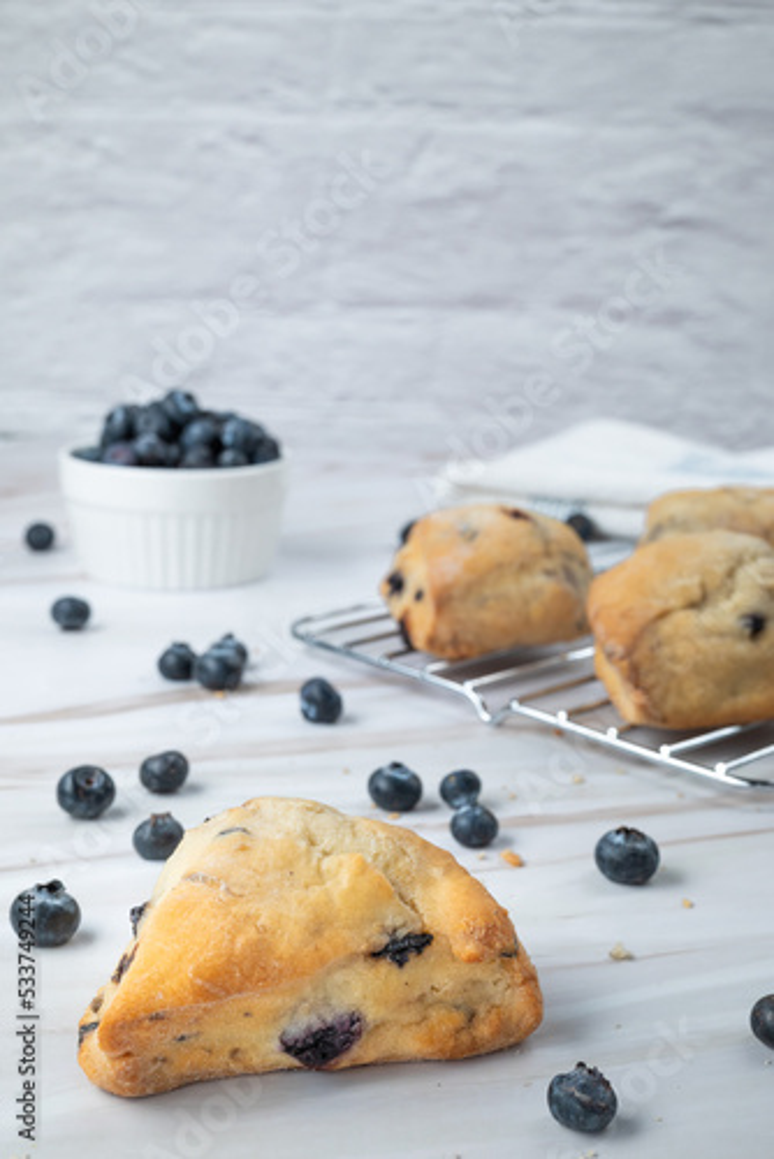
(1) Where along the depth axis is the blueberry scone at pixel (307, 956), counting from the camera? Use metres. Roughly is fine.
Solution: Around 0.46 m
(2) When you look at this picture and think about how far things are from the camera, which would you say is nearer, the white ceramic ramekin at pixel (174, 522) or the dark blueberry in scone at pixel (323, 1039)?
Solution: The dark blueberry in scone
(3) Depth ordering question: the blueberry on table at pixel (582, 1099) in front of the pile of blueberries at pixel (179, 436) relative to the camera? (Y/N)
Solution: Y
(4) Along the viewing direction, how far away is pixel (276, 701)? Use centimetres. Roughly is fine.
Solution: Around 70 cm
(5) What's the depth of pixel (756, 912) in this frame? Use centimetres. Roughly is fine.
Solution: Around 54 cm
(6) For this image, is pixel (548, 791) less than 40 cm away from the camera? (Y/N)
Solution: N
